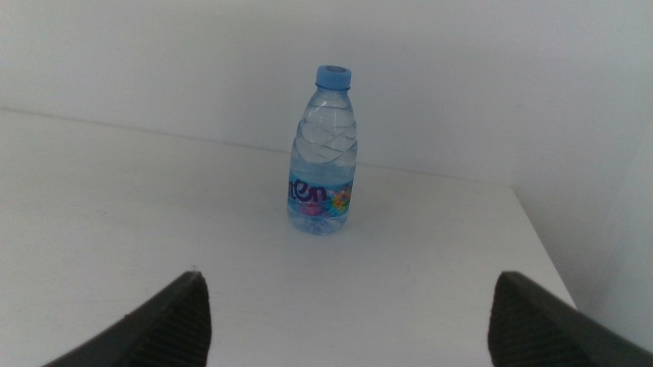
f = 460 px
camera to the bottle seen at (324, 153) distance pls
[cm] 42.6 cm.
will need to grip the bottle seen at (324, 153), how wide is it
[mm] 62 mm.
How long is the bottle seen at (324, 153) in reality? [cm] 16.7 cm.
